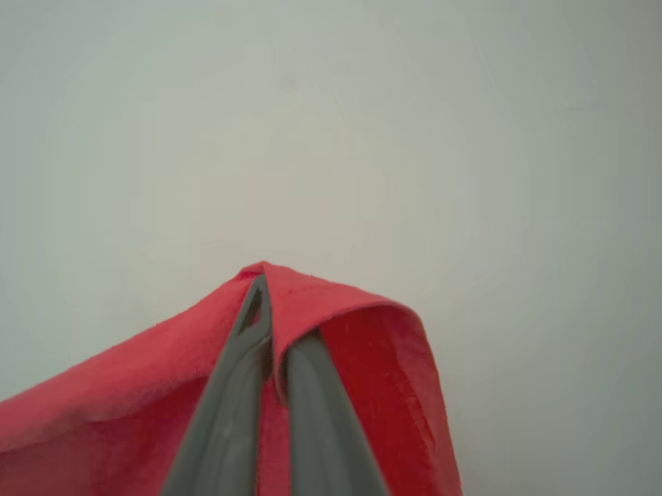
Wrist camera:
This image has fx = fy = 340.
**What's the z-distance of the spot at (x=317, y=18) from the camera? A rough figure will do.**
Roughly 15 in.

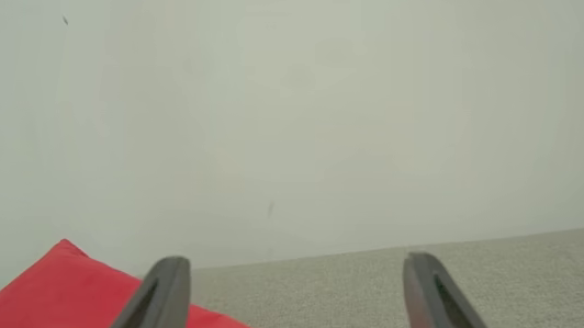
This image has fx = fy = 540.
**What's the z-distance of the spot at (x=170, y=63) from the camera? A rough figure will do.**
Roughly 24 in.

